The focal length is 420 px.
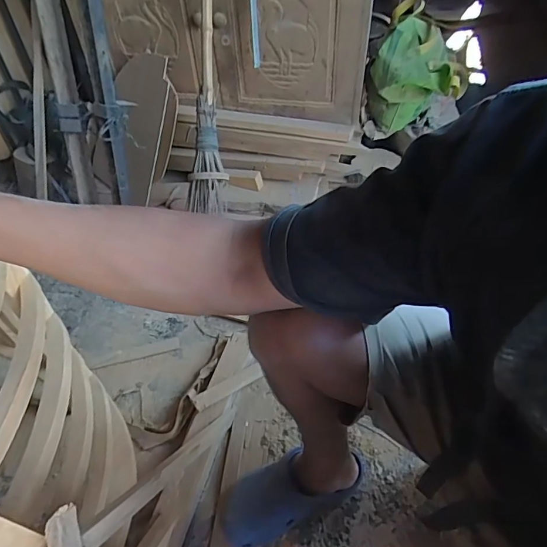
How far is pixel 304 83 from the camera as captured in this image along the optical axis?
3.953 ft

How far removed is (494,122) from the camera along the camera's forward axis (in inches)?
8.73

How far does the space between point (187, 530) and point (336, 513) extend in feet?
0.84

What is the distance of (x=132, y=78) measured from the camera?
1.10 m

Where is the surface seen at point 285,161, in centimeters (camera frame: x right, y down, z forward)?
(3.6, -32.3, 122.6)

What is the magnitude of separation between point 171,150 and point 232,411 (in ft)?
2.75

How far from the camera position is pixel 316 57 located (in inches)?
45.24

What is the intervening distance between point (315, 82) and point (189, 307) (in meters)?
1.02

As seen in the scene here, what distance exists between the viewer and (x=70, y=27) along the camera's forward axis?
117.0 cm

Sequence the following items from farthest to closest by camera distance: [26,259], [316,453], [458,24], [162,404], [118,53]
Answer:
1. [458,24]
2. [118,53]
3. [162,404]
4. [316,453]
5. [26,259]

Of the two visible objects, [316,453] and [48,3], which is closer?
[316,453]

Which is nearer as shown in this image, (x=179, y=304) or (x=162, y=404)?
(x=179, y=304)

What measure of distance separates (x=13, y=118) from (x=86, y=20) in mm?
447

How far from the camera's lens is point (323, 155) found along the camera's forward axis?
3.881 ft

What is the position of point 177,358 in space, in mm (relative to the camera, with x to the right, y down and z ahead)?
(-212, 188, 947)

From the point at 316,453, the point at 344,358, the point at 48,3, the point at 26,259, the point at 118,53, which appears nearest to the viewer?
the point at 26,259

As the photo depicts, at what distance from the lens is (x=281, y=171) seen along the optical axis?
1245 mm

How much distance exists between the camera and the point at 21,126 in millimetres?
1323

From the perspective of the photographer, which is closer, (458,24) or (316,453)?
(316,453)

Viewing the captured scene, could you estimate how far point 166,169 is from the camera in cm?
136.2

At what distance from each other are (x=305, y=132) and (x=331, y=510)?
35.64 inches

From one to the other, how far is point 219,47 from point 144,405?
3.105 feet

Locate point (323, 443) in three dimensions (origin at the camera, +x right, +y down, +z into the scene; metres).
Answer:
(0.085, 0.287, 0.711)
